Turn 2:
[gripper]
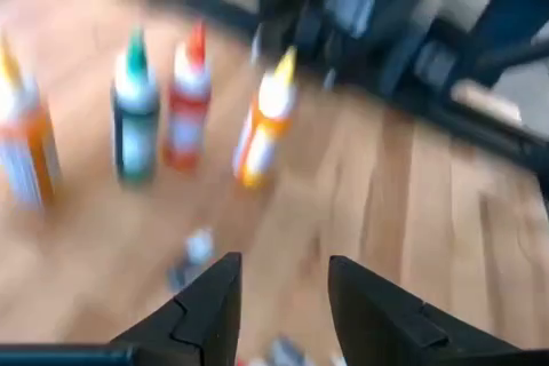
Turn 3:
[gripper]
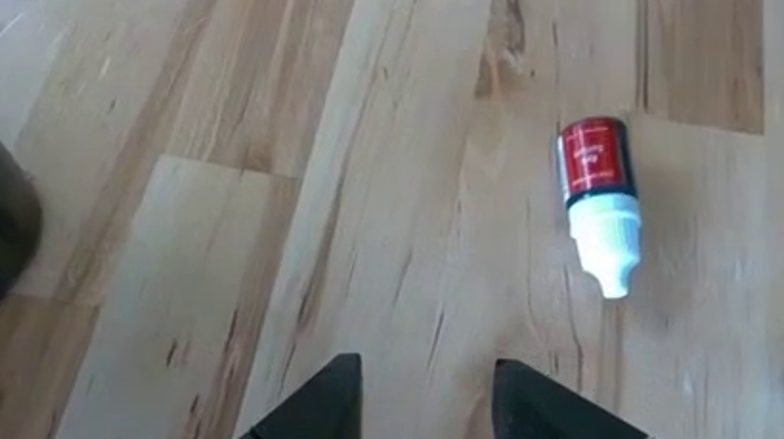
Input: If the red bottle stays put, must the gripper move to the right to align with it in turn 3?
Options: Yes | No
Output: Yes
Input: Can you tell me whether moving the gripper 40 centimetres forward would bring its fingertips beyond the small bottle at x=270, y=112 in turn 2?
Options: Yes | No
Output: Yes
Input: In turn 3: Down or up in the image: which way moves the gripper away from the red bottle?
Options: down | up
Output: down
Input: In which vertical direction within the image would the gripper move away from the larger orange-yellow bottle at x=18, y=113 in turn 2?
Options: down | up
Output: down
